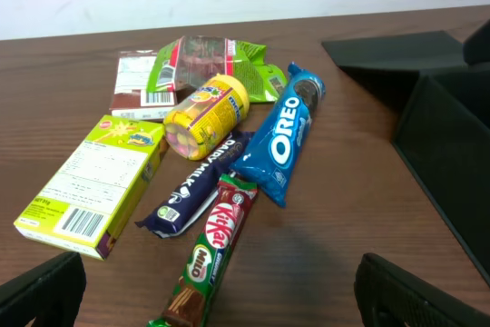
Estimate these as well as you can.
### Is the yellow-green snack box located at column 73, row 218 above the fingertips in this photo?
Yes.

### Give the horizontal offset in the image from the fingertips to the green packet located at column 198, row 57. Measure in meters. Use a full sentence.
The side-to-side move that centers the gripper on the green packet located at column 198, row 57 is 0.026 m to the left.

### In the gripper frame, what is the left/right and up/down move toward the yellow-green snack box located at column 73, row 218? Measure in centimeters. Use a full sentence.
Aligning the claw with the yellow-green snack box located at column 73, row 218 in the gripper's frame takes 11.7 cm to the left and 7.3 cm down.

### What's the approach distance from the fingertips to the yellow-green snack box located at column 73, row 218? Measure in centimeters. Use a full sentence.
Projected onto the approach axis, the distance from the fingertips to the yellow-green snack box located at column 73, row 218 comes to 12.4 cm.

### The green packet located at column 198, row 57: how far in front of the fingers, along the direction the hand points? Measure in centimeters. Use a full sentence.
The gripper's remaining advance to be level with the green packet located at column 198, row 57 is 34.7 cm.

